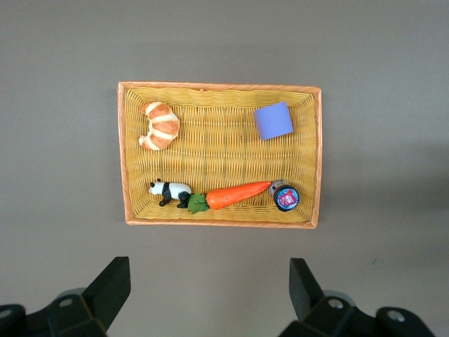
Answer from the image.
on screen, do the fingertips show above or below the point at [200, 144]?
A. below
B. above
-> A
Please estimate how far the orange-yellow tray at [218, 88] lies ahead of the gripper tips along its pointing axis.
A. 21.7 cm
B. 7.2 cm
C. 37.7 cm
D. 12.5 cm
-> C
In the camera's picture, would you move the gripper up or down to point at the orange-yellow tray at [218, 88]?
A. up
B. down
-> A
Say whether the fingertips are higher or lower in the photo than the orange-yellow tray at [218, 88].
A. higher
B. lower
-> B
